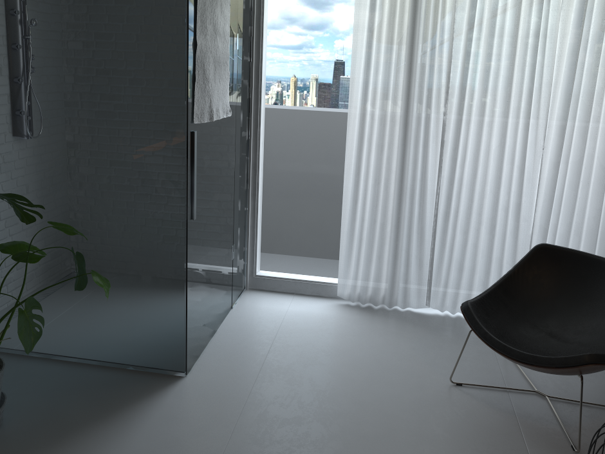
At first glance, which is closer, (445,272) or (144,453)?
(144,453)

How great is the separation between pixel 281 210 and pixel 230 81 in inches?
42.7

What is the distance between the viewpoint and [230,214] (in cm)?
357

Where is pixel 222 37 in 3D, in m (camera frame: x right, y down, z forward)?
(-0.43, -1.03, 3.01)

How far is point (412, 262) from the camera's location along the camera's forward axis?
386cm

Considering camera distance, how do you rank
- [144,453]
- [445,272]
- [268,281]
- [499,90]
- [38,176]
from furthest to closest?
[268,281] → [445,272] → [499,90] → [38,176] → [144,453]

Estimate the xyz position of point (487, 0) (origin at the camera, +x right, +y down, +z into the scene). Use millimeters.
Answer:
(1122, -1366, 3347)

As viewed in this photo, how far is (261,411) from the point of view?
277 centimetres

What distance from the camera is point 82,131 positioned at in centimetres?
275

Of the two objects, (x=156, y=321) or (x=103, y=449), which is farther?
(x=156, y=321)

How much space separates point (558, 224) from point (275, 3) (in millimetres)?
2317

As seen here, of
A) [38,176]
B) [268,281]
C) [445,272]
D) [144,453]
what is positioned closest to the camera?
[144,453]

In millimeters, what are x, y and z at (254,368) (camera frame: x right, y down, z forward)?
(-258, 757, 3126)

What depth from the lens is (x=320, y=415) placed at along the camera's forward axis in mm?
2756

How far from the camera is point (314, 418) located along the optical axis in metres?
2.74

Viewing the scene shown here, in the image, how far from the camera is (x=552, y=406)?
2897mm

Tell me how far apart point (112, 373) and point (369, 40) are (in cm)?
239

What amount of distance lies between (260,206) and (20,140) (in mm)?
1673

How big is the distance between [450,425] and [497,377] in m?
0.58

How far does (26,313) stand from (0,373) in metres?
0.38

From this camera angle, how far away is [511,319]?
307 cm

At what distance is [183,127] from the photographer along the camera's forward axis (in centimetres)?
266

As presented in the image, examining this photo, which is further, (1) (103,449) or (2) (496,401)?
(2) (496,401)
